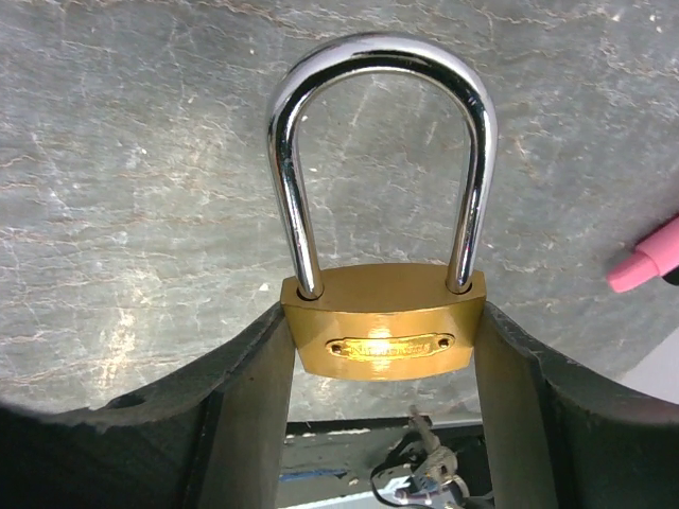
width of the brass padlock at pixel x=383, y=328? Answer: 49 millimetres
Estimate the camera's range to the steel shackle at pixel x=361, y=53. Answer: 86 millimetres
